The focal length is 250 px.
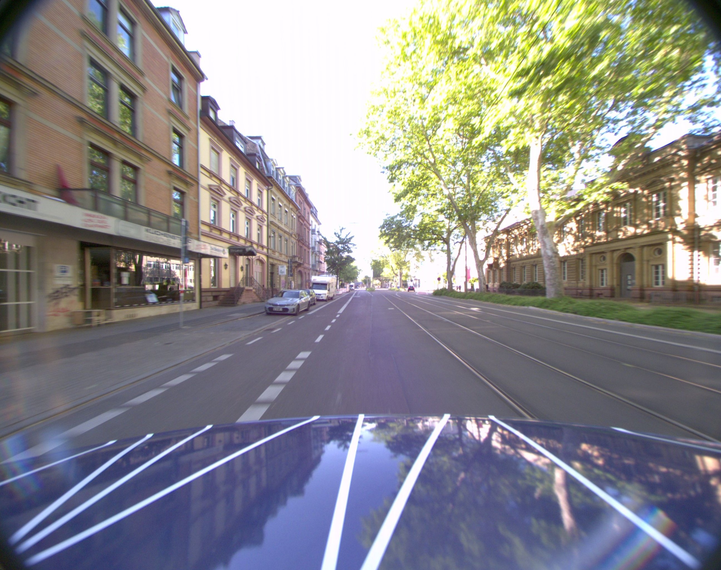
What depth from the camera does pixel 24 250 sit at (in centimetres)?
807

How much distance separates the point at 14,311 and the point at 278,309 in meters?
8.76

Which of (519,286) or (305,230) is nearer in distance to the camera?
(519,286)

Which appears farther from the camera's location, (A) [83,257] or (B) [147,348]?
(A) [83,257]

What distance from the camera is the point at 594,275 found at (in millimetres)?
24112

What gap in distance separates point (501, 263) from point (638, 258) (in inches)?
854

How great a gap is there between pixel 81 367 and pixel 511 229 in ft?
150

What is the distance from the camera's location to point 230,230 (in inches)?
763

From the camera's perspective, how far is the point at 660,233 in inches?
718

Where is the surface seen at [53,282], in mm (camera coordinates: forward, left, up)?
(8389, 10226, 160)

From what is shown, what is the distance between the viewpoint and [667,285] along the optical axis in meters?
17.9

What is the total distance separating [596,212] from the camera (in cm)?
2396

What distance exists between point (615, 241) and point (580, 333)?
2019 centimetres

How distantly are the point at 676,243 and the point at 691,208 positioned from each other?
7.62 ft

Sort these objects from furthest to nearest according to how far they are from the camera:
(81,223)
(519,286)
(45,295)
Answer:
1. (519,286)
2. (45,295)
3. (81,223)

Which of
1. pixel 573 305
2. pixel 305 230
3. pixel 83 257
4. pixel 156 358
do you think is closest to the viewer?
pixel 156 358

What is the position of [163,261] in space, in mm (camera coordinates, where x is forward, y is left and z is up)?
(13834, 10826, 1456)

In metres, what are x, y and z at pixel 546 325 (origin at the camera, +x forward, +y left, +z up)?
(10.07, -7.34, -1.51)

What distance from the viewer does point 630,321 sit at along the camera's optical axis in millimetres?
10020

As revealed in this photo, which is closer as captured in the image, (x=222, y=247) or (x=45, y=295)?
(x=45, y=295)

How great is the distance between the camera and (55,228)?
27.7 feet

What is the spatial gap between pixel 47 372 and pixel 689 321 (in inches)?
697

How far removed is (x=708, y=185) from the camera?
16505mm
